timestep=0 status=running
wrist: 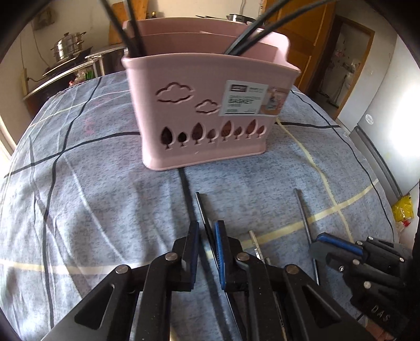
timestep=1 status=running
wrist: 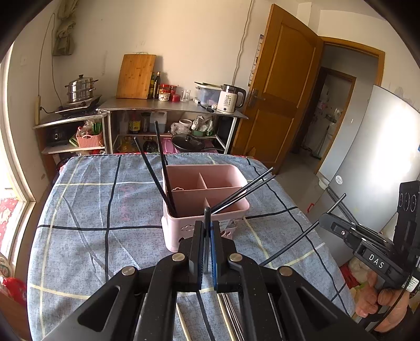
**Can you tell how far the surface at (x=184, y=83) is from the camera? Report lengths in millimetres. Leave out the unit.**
1336

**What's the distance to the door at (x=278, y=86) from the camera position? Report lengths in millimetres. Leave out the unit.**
1231

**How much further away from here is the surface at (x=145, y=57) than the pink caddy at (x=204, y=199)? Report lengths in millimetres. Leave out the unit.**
729

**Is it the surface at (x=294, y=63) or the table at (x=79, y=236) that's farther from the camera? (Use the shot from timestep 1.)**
surface at (x=294, y=63)

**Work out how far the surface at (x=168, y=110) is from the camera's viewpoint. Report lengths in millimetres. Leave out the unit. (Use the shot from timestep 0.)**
110

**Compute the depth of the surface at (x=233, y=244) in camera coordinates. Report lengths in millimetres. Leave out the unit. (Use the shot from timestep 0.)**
93

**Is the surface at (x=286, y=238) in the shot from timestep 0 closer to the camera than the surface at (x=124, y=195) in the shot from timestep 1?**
yes

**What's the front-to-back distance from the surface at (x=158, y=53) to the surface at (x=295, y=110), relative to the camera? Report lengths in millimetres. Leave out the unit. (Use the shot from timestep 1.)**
394

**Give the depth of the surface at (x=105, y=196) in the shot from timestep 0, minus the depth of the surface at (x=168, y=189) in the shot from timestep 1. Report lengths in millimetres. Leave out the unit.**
-118

